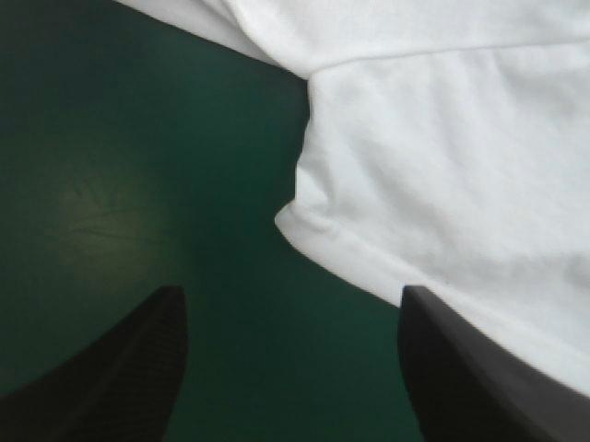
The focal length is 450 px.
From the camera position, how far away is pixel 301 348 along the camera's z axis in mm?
221

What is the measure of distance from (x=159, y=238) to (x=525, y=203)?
0.533ft

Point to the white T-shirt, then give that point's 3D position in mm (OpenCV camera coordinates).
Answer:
(443, 167), at (66, -13, 197)

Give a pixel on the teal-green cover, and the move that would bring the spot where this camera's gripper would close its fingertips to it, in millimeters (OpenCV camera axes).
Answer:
(138, 185), offset (-68, -37, 79)

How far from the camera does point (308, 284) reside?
21.2 centimetres

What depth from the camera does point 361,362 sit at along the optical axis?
8.78 inches

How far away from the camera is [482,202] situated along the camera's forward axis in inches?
7.93

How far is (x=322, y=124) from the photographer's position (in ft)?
0.626

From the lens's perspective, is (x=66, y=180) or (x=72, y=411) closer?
(x=72, y=411)

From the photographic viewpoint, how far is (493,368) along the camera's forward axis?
3.10 inches

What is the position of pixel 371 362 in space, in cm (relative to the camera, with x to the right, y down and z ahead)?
(3.9, 8.0, 22.3)

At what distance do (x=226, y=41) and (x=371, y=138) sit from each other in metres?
0.071

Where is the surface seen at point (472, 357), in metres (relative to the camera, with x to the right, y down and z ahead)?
(0.032, 0.029, 0.082)

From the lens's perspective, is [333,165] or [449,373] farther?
[333,165]

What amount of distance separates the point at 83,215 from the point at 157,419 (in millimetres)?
128

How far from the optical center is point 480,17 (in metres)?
0.183

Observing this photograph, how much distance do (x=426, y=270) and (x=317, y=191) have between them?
0.064 meters

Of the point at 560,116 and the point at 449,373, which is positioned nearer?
the point at 449,373

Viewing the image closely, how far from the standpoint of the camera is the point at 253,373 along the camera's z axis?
0.736 feet
